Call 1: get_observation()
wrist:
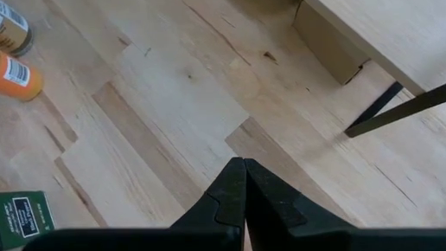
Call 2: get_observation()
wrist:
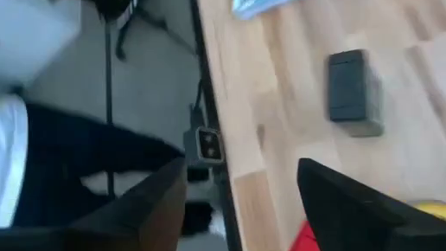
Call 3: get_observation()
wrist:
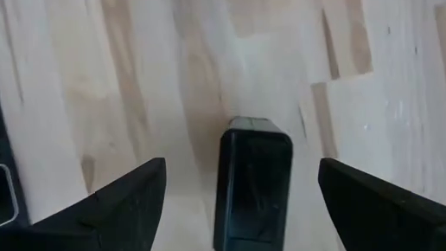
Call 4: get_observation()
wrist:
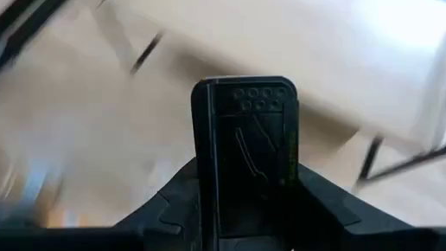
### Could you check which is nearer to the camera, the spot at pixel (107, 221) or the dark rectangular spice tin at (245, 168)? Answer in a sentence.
From the camera's viewpoint, the closer of the spot at pixel (107, 221) and the dark rectangular spice tin at (245, 168) is the dark rectangular spice tin at (245, 168).

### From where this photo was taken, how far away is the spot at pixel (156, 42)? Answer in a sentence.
Looking through the camera, the spot at pixel (156, 42) is about 50.0 cm away.

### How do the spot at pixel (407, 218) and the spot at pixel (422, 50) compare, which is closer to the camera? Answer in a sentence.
Between the spot at pixel (407, 218) and the spot at pixel (422, 50), the one that comes first in depth is the spot at pixel (422, 50).

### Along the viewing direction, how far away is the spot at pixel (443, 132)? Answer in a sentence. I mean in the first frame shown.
The spot at pixel (443, 132) lies at roughly 32.2 cm from the camera.

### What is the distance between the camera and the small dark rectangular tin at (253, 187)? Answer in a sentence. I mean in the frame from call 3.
Seen from the camera, the small dark rectangular tin at (253, 187) lies at a depth of 12.0 cm.

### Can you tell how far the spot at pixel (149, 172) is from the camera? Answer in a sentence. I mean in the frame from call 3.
Along the camera's viewing axis, the spot at pixel (149, 172) is 8.9 cm out.

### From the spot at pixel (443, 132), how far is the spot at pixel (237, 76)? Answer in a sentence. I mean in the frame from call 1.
The estimated distance from the spot at pixel (237, 76) to the spot at pixel (443, 132) is 24.7 cm.

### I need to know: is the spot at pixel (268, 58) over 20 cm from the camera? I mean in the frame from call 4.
Yes.

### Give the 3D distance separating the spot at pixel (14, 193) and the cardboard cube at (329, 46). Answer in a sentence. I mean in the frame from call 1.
As the crow flies, the spot at pixel (14, 193) to the cardboard cube at (329, 46) is 38.0 cm.

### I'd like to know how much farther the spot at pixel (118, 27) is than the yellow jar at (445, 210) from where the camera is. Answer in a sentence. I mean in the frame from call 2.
Compared with the yellow jar at (445, 210), the spot at pixel (118, 27) is farther from the lens by 192.3 cm.

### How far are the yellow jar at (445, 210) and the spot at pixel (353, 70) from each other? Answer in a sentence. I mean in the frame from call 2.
The spot at pixel (353, 70) lies at a distance from the yellow jar at (445, 210) of about 11.3 cm.

